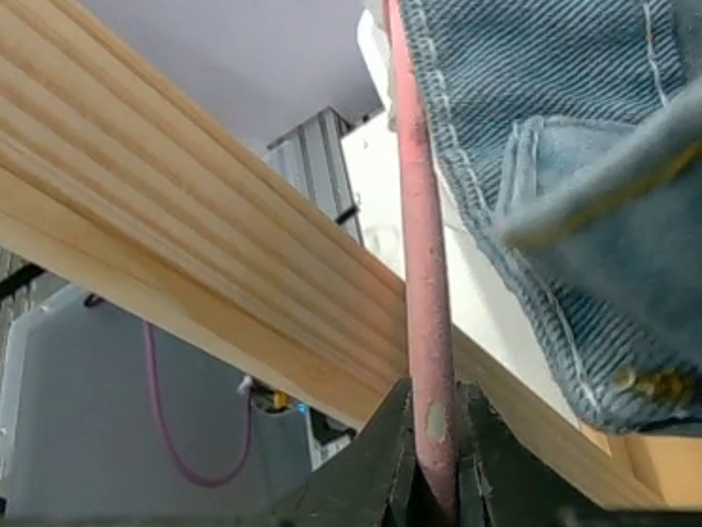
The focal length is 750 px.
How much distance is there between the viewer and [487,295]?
61.4cm

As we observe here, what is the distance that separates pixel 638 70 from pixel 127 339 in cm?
81.7

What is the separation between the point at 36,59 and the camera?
0.410 feet

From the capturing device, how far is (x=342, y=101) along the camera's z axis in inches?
33.96

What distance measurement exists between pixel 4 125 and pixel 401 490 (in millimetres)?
80

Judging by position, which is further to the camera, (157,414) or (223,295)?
(157,414)

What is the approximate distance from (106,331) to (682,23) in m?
0.867

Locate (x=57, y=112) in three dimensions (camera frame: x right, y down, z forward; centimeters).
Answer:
(-4.6, -2.4, 12.5)

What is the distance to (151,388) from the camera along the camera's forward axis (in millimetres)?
817

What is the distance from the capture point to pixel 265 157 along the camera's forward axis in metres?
0.895

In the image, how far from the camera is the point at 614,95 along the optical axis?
139mm

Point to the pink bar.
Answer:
[423, 314]

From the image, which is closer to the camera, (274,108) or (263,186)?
(263,186)

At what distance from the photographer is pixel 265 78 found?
0.828 metres

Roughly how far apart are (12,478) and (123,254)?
0.871 meters

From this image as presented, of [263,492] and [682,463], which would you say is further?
[263,492]

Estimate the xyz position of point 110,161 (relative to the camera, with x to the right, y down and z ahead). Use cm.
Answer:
(-4.0, -1.7, 13.2)

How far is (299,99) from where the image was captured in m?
0.855
